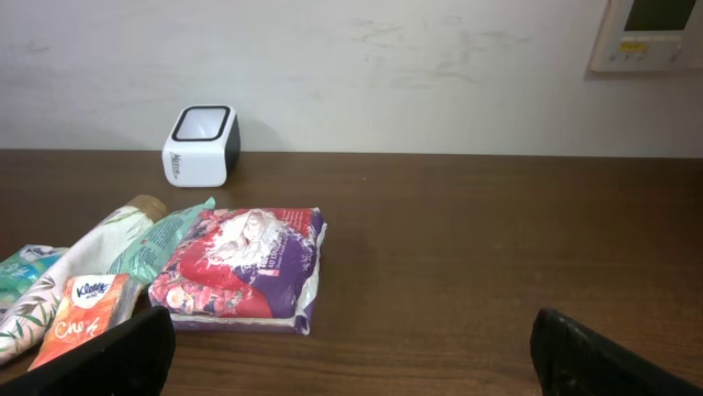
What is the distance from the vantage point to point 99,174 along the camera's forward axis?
56.5 cm

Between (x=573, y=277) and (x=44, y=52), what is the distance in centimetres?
82.3

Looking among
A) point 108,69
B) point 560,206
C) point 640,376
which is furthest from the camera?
point 108,69

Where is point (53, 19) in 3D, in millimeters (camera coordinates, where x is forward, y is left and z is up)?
(553, 462, 278)

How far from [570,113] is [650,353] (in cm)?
42.5

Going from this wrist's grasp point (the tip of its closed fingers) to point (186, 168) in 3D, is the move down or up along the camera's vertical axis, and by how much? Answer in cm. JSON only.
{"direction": "up", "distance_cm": 7.5}

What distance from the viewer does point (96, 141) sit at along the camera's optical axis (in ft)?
2.148

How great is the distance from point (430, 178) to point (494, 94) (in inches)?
7.18

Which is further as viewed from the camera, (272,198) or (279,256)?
(272,198)

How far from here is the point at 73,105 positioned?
62.2 centimetres

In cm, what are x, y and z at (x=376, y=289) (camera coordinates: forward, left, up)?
(34.3, -2.7, -8.9)

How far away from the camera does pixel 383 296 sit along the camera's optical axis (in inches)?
13.15

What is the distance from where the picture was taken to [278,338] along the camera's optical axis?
0.966 feet

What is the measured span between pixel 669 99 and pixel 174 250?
748 millimetres

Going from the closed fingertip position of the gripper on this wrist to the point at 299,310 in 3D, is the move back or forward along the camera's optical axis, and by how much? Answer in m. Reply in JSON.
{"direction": "forward", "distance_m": 0.187}

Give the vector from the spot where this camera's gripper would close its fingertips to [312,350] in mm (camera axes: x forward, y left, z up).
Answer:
(190, 29, -88)

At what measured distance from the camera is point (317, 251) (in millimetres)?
326

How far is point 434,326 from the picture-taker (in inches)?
11.99

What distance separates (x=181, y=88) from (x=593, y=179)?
26.66 inches

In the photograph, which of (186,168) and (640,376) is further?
(186,168)

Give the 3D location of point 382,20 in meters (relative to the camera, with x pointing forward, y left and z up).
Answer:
(0.531, -0.052, 0.264)

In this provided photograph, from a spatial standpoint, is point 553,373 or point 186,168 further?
point 186,168

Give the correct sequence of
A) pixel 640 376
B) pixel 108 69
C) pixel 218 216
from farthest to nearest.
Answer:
pixel 108 69 > pixel 218 216 > pixel 640 376

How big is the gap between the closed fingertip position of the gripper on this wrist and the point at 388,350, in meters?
0.211

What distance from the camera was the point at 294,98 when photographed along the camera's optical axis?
1.958ft

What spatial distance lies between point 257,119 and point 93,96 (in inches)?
11.27

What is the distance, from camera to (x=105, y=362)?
0.232 feet
